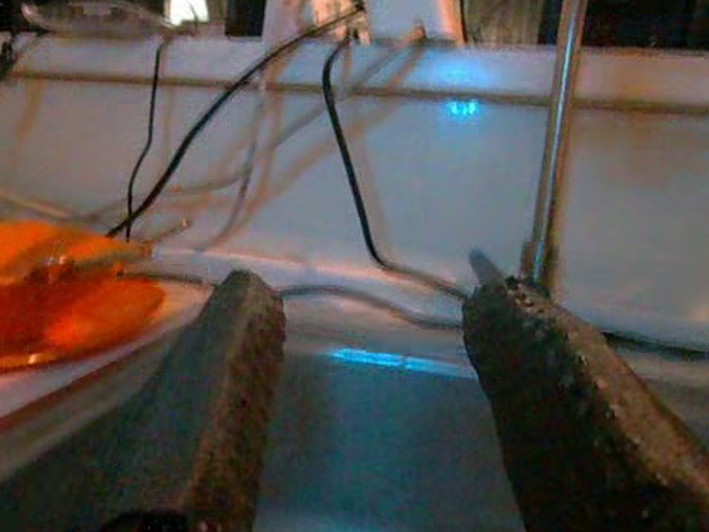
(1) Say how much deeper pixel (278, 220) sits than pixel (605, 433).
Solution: roughly 48.9 cm
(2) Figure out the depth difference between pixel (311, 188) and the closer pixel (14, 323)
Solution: roughly 16.9 cm
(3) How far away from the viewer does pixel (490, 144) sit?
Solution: roughly 47.9 cm
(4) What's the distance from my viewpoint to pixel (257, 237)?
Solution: roughly 56.0 cm
